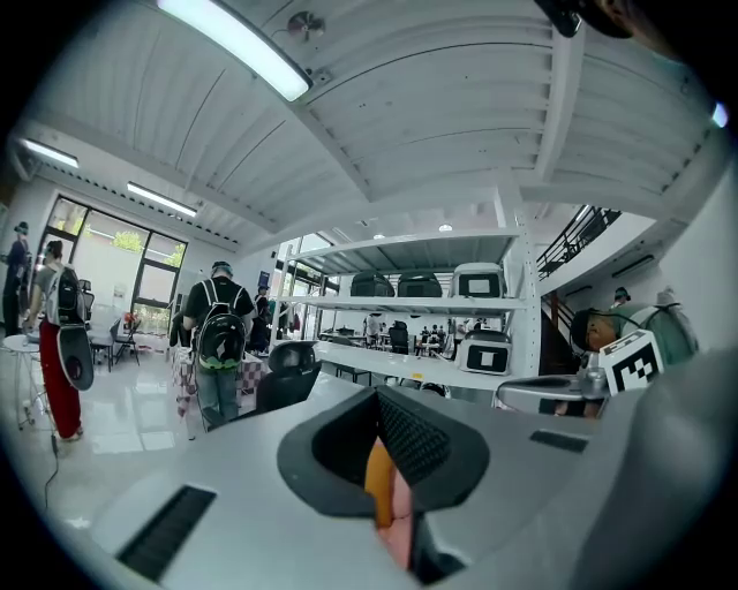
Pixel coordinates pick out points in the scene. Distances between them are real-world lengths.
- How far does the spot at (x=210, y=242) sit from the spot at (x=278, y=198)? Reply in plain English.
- Straight-line distance, the spot at (x=278, y=198) to the spot at (x=210, y=242): 246 centimeters.
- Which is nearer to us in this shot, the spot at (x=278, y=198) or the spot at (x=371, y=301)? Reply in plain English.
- Of the spot at (x=278, y=198) and the spot at (x=371, y=301), the shallower in depth is the spot at (x=371, y=301).
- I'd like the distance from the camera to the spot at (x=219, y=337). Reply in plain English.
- From where the picture was taken, the spot at (x=219, y=337) is about 84 centimeters away.
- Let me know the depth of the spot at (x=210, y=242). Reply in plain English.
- The range from the camera to the spot at (x=210, y=242) is 303 centimeters.
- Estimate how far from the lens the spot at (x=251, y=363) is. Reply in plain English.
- The camera's distance to the spot at (x=251, y=363) comes out to 148 centimeters.
